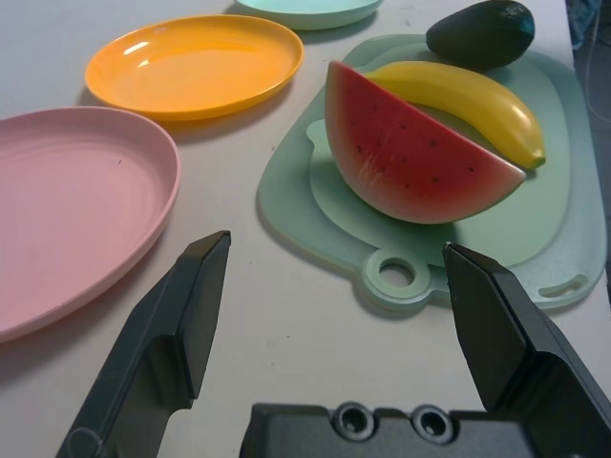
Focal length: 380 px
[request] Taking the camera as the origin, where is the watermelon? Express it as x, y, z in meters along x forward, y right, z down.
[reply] (0.209, 0.059, -0.035)
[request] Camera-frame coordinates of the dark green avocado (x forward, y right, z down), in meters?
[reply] (0.333, 0.163, -0.176)
